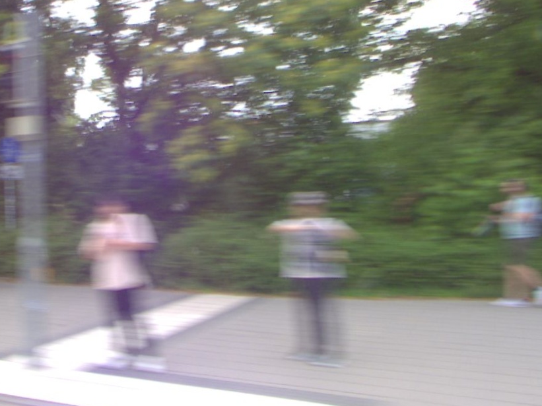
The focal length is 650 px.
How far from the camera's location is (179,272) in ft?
39.0

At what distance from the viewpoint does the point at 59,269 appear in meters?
12.5

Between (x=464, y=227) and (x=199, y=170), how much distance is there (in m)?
4.60

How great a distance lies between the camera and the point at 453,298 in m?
11.1

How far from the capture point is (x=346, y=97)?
44.6ft

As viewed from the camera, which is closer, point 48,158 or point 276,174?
point 276,174

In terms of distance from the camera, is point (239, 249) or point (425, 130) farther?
point (425, 130)

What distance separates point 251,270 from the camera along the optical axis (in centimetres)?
1135

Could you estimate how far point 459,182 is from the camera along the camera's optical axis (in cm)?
1196

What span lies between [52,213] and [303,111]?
6.28 meters

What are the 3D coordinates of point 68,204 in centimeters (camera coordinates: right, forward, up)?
(-456, 1413, -2)

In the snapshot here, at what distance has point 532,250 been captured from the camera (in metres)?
10.3

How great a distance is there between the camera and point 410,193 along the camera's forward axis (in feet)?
41.2

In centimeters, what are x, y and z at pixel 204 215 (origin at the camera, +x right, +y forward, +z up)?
(-143, 1375, -26)

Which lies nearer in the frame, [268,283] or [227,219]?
[268,283]

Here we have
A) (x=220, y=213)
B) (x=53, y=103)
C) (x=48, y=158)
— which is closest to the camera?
(x=220, y=213)

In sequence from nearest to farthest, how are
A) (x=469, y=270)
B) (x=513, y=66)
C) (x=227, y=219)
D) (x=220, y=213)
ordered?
1. (x=469, y=270)
2. (x=227, y=219)
3. (x=220, y=213)
4. (x=513, y=66)

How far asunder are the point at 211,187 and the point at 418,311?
4477mm

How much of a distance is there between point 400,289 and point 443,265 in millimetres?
751

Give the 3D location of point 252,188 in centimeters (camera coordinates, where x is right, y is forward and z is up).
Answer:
(-40, 1331, 29)

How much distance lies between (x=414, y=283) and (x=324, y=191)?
2.80 m

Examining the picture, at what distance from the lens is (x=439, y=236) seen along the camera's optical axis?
11.7 metres

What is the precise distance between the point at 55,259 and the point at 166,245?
2.60 meters
